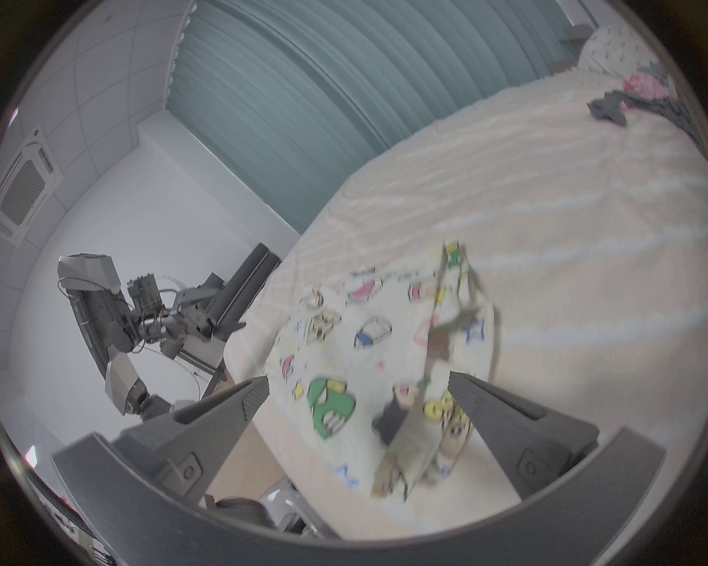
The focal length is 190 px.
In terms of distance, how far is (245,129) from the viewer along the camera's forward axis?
4.670 ft

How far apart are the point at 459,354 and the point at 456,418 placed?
0.05 metres

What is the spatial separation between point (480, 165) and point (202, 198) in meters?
2.63

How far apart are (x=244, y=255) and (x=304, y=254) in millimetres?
1813

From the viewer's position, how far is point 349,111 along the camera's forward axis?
1.12 meters

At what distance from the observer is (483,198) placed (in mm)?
230

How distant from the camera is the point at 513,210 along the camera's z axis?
0.590 feet

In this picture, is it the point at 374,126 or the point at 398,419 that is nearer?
the point at 398,419

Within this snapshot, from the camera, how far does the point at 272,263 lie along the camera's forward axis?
221.4 cm

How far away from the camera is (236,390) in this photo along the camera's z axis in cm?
6.7

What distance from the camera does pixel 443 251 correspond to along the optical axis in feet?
0.63

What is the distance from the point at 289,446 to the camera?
0.19 meters

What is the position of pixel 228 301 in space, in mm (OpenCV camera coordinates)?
(-1378, 195, 1859)

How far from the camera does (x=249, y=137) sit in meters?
1.50

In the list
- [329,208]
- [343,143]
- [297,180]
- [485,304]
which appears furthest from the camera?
[297,180]

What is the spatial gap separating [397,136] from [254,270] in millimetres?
1987

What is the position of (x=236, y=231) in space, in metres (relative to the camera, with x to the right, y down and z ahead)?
(-1.416, -0.627, 2.044)

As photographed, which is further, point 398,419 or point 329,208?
point 329,208

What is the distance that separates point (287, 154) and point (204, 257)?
1.48 meters

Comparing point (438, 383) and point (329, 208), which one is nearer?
point (438, 383)

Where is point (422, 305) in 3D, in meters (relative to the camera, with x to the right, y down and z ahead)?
(0.059, 0.018, 0.157)

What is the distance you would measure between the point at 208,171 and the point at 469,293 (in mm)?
2820

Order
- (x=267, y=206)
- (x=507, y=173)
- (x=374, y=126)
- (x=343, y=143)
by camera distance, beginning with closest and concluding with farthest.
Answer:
(x=507, y=173) < (x=374, y=126) < (x=343, y=143) < (x=267, y=206)
